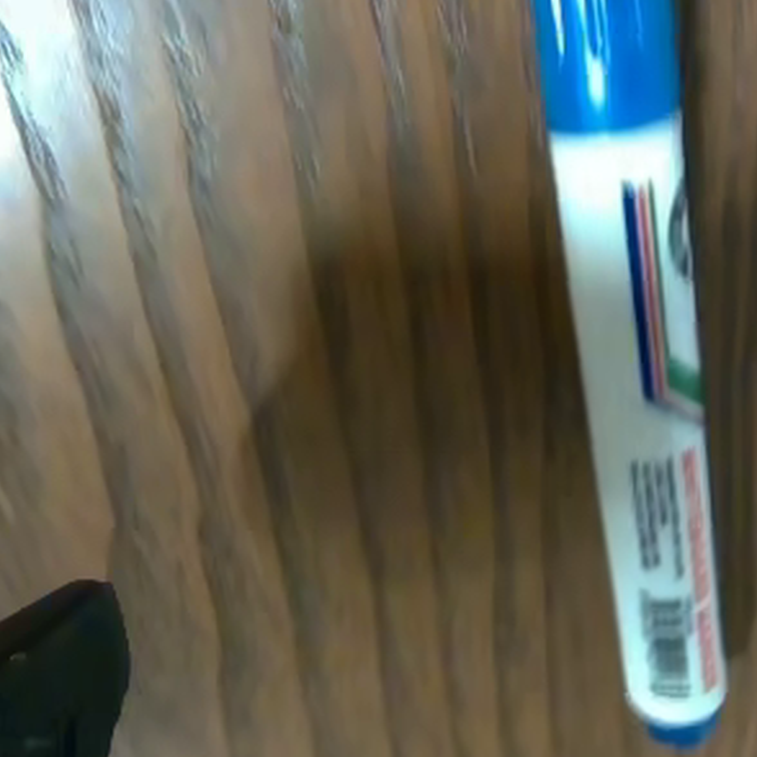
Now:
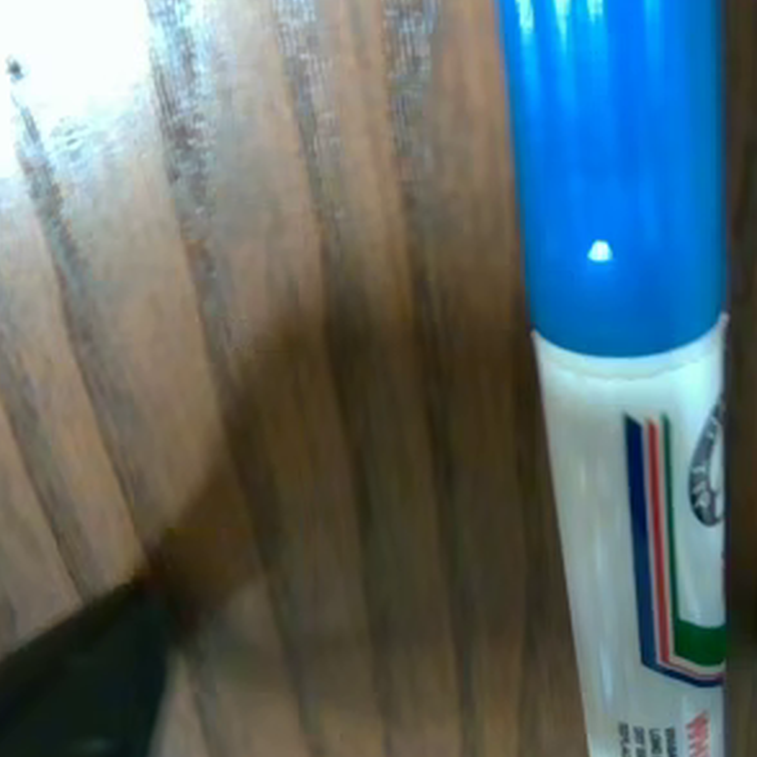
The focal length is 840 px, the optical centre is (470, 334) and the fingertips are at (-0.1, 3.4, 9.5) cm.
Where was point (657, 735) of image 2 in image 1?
[660, 467]
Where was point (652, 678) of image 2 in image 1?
[652, 415]
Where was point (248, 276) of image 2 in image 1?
[331, 131]
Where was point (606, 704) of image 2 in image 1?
[618, 444]
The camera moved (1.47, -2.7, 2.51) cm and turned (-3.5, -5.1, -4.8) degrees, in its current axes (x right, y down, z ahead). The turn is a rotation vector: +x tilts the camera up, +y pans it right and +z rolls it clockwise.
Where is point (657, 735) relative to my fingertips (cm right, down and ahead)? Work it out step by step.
Same point in image 1: (660, 467)
Lens distortion: small
Corrected for the turn = (660, 467) rotated by (3.5, 5.1, 4.8) degrees = (728, 436)
Parallax in y = 436 − 735 = -299 px
Pixels from centre = 436 − 334 = 102 px
Depth = (focal length × move down − pixels from centre × move ahead) / parallax = (840 × (-2.7) − 102 × 2.51) / (-299) = (-2268 − 256.02) / (-299) = -2524.02 / (-299) = 8.4 cm
Right of the camera = (x − centre x) × depth / focal length = (657 − 470) × 8.4 / 840 = 1.9 cm
Down from the camera = (y − centre y) × depth / focal length = (735 − 334) × 8.4 / 840 = 4.0 cm
From the fingertips = (right, down, depth) − fingertips = (1.9, 4.0, 8.4) − (-0.1, 3.4, 9.5) = (2.0, 0.6, -1.1) cm
Between the fingers? maybe
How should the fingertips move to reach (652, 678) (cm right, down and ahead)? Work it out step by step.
Same point in image 1: (652, 415)
Lens distortion: small
Corrected for the turn = (652, 415) rotated by (3.5, 5.1, 4.8) degrees = (725, 383)
Parallax in y = 383 − 678 = -295 px
Pixels from centre = 383 − 334 = 49 px
Depth = (focal length × move down − pixels from centre × move ahead) / parallax = (840 × (-2.7) − 49 × 2.51) / (-295) = (-2268 − 122.99) / (-295) = -2390.99 / (-295) = 8.1 cm
Right of the camera = (x − centre x) × depth / focal length = (652 − 470) × 8.1 / 840 = 1.8 cm
Down from the camera = (y − centre y) × depth / focal length = (678 − 334) × 8.1 / 840 = 3.3 cm
From the fingertips = (right, down, depth) − fingertips = (1.8, 3.3, 8.1) − (-0.1, 3.4, 9.5) = (1.9, -0.1, -1.4) cm
Between the fingers? yes
